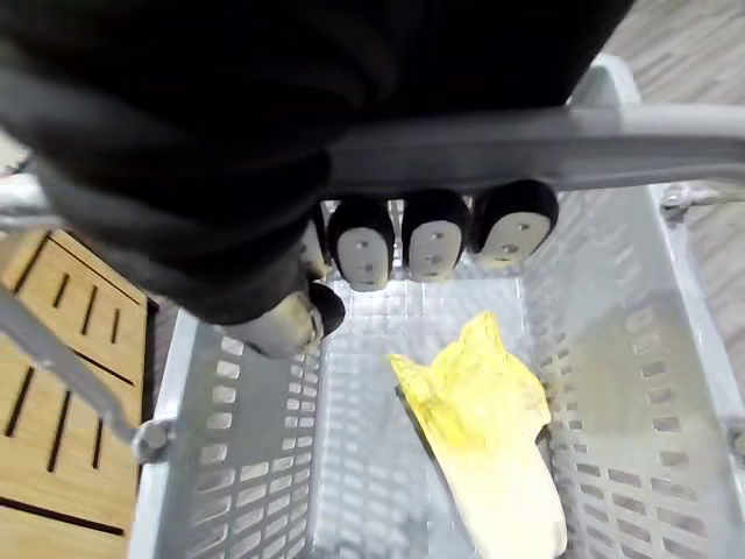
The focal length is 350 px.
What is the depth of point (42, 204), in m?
0.080
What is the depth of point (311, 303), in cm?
9.5
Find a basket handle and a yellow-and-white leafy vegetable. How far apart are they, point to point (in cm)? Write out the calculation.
Basket handle: pixel (489, 144), depth ~ 7.0 cm
Yellow-and-white leafy vegetable: pixel (489, 432), depth ~ 28.7 cm
Offset in the image plane ~ 16.3 cm
Depth offset = 28.7 - 7.0 = 21.7 cm
Straight-line distance = sqrt(offset in the image plane**2 + depth offset**2) = sqrt(16.3**2 + 21.7**2) = 27.1 cm
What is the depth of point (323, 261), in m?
0.090
